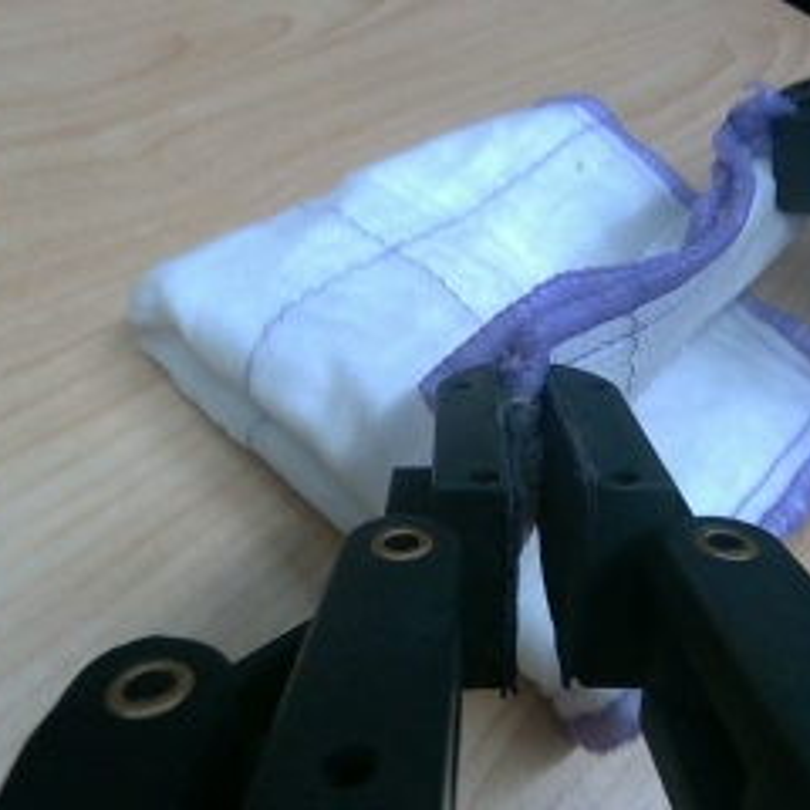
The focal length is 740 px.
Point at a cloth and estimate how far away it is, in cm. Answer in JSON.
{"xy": [518, 248], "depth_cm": 18.1}
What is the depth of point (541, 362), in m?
0.10
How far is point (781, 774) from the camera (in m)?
0.05
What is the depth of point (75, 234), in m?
0.18
